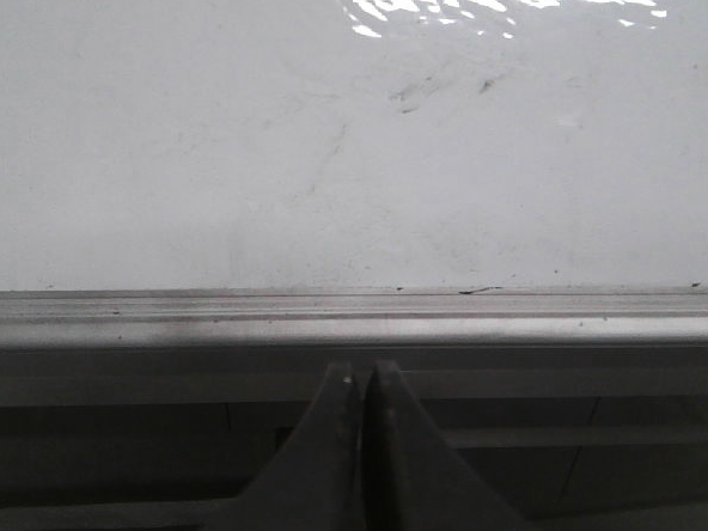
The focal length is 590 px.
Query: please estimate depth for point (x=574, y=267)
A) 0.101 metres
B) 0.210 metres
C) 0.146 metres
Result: B
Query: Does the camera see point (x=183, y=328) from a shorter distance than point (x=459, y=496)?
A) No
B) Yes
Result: A
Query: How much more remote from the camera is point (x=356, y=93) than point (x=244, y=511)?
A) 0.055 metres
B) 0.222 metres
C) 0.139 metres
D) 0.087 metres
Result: C
